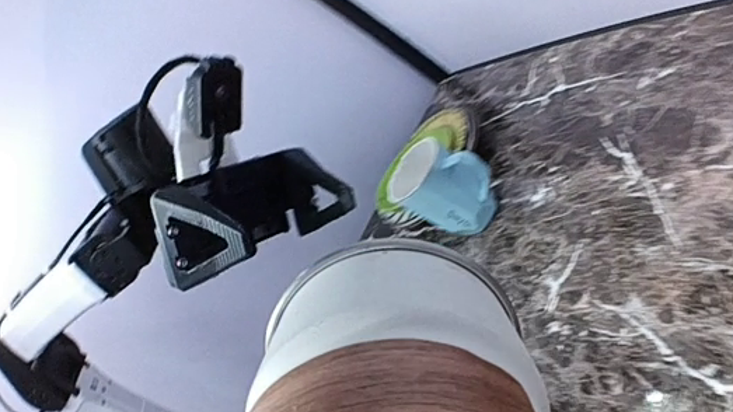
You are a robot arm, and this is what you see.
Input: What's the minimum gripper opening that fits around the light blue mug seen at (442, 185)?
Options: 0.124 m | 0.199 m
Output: 0.124 m
